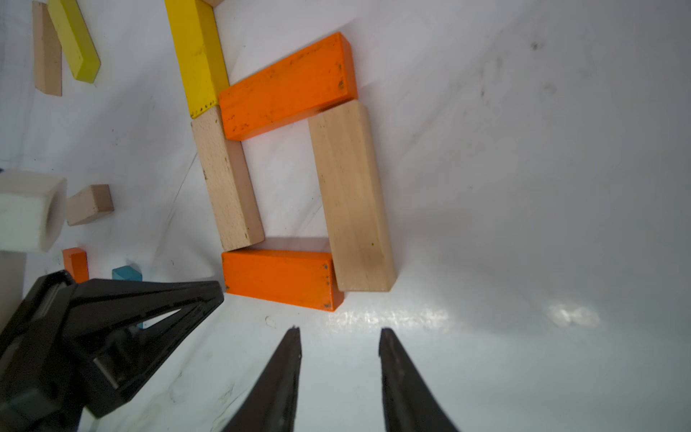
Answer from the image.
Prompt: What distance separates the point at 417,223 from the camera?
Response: The depth is 4.9 inches.

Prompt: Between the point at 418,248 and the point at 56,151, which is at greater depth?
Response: I think the point at 56,151.

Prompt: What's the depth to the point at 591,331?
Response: Somewhere near 3.9 inches.

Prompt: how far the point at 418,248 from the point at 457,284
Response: approx 0.9 inches

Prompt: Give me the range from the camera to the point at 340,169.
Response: It's about 4.9 inches away.

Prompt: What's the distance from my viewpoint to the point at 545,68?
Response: 3.8 inches from the camera.

